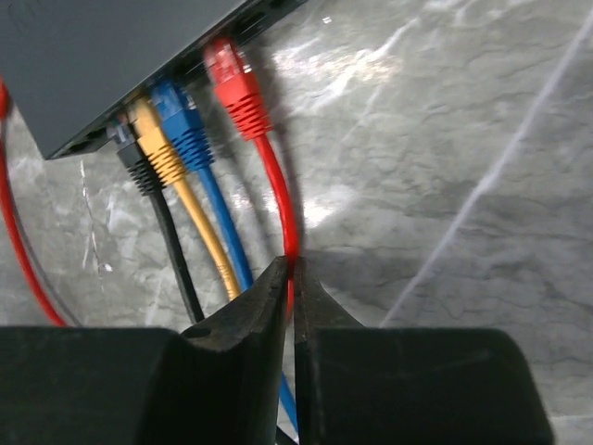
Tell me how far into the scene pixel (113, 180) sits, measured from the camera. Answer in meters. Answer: roughly 0.185 meters
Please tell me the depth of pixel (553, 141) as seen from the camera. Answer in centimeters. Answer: roughly 10.7 centimeters
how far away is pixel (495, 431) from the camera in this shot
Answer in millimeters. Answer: roughly 29 millimeters
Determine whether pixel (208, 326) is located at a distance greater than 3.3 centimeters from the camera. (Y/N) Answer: Y
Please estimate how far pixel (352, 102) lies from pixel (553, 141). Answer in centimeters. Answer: roughly 6.3 centimeters
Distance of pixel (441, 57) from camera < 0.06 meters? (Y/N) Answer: N
